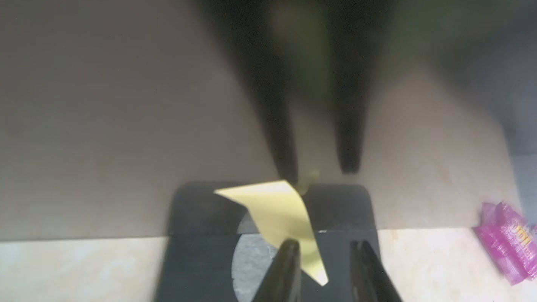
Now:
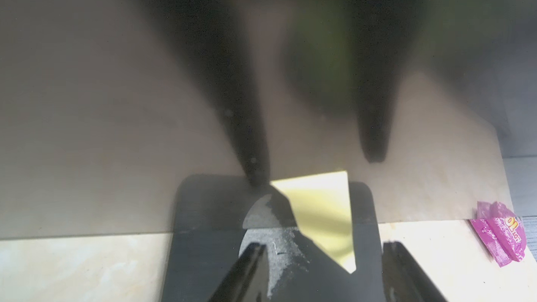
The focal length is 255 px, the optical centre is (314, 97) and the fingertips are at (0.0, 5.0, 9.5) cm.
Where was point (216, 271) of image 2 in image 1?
[211, 272]
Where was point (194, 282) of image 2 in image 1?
[188, 282]
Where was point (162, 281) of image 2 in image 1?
[158, 281]
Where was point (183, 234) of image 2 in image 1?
[179, 238]
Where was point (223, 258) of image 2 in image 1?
[218, 261]
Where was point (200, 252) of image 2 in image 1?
[195, 254]
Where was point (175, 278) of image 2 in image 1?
[170, 277]
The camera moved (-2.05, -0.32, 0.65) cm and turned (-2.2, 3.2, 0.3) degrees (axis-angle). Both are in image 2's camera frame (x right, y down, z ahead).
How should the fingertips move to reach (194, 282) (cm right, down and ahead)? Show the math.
Match in image 1: (188, 282)
Lens distortion: small
Without the rotation = (188, 282) rotated by (2.2, -3.2, -0.3) degrees = (174, 273)
Parallax in x = 174 − 194 = -20 px
Pixels from centre = 174 − 314 = -140 px
Depth = (focal length × move right − pixels from centre × move ahead) ÷ parallax = (255 × (-2.05) − (-140) × 0.65) ÷ (-20) = (-522.75 − (-91)) ÷ (-20) = -431.75 ÷ (-20) = 21.6 cm
Right of the camera ≈ -10.3 cm
Down from the camera ≈ 14.7 cm
From the fingertips = (right, down, depth) − fingertips = (-10.3, 14.7, 21.6) − (0.0, 5.0, 9.5) = (-10.3, 9.7, 12.1) cm
Would the fingertips close on that exact spot? no
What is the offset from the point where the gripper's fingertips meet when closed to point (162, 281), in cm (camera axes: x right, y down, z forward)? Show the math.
Match in image 1: (158, 281)
Lens distortion: small
Without the rotation = (158, 281) rotated by (2.2, -3.2, -0.3) degrees = (143, 274)
Parallax in x = 143 − 162 = -19 px
Pixels from centre = 143 − 314 = -171 px
Depth = (focal length × move right − pixels from centre × move ahead) ÷ parallax = (255 × (-2.05) − (-171) × 0.65) ÷ (-19) = (-522.75 − (-111.15)) ÷ (-19) = -411.6 ÷ (-19) = 21.7 cm
Right of the camera ≈ -13.0 cm
Down from the camera ≈ 14.7 cm
From the fingertips = (right, down, depth) − fingertips = (-13.0, 14.7, 21.7) − (0.0, 5.0, 9.5) = (-13.0, 9.7, 12.2) cm
Would the fingertips close on that exact spot? no
